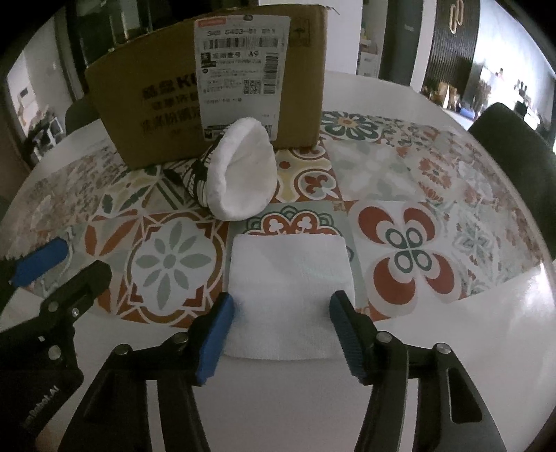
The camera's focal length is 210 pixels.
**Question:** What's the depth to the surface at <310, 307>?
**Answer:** Roughly 12.4 cm.

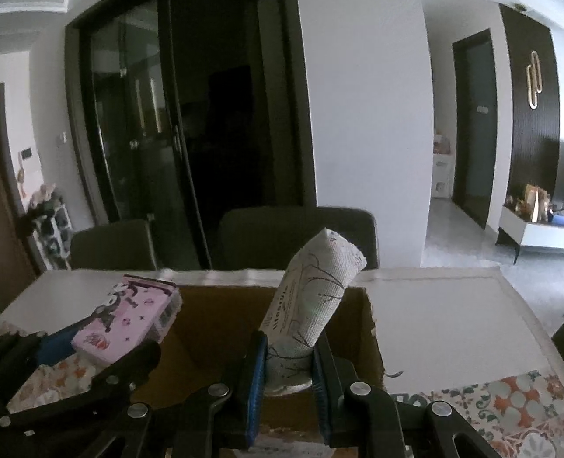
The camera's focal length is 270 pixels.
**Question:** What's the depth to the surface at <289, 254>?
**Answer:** Roughly 58.9 cm.

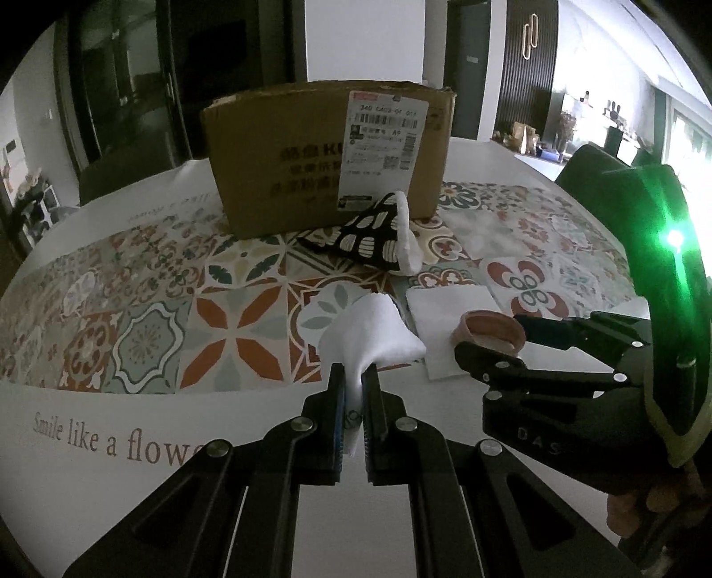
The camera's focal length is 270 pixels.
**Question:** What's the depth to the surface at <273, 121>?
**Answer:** Roughly 19.0 cm.

